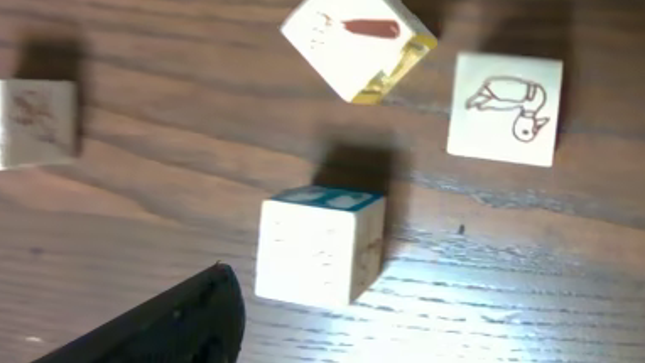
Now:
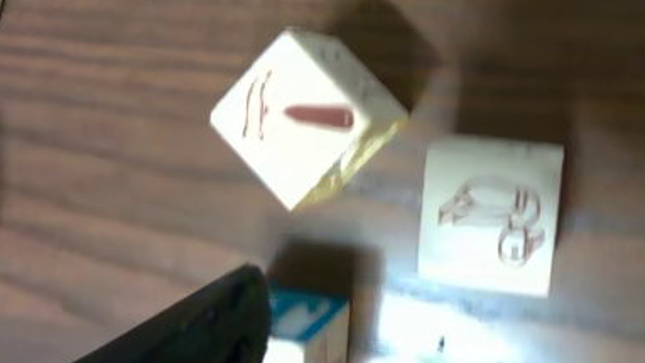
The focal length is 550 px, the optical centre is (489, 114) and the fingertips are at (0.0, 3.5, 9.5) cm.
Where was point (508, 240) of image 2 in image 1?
[521, 120]
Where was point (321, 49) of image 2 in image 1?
out of view
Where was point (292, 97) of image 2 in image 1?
[349, 13]
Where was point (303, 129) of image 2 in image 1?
[358, 37]
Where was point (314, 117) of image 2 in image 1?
[366, 30]
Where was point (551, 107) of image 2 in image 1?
[554, 32]
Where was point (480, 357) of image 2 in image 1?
[494, 236]
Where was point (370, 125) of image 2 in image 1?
[412, 36]
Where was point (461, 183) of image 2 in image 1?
[484, 80]
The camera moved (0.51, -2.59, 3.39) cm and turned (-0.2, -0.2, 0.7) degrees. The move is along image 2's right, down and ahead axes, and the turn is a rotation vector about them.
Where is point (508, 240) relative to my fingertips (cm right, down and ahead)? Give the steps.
Match in image 1: (521, 120)
Lens distortion: small
Corrected for the turn = (521, 120) rotated by (0.2, 0.2, -0.7) degrees = (523, 118)
Parallax in y = 118 - 240 = -122 px
Pixels from centre = 118 - 114 = 4 px
Depth = (focal length × move down - pixels from centre × move ahead) / parallax = (550 × (-2.59) - 4 × 3.39) / (-122) = (-1424.5 - 13.56) / (-122) = -1438.06 / (-122) = 11.8 cm
Right of the camera = (x - centre x) × depth / focal length = (508 - 489) × 11.8 / 550 = 0.4 cm
Down from the camera = (y - centre y) × depth / focal length = (240 - 114) × 11.8 / 550 = 2.7 cm
From the fingertips = (right, down, depth) - fingertips = (0.4, 2.7, 11.8) - (0.0, 3.5, 9.5) = (0.4, -0.8, 2.3) cm
Would closing now pinch that exact spot? no
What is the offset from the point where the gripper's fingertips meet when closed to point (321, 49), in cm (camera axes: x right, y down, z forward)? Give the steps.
Match in image 1: out of view, so can't triangulate
Estimated depth ≈ 13.5 cm
Right of the camera = (x - centre x) × depth / focal length = (321 - 489) × 13.5 / 550 = -4.1 cm
Down from the camera = (y - centre y) × depth / focal length = (49 - 114) × 13.5 / 550 = -1.6 cm
From the fingertips = (right, down, depth) - fingertips = (-4.1, -1.6, 13.5) - (0.0, 3.5, 9.5) = (-4.1, -5.1, 4.0) cm
Would closing now pinch that exact spot? no
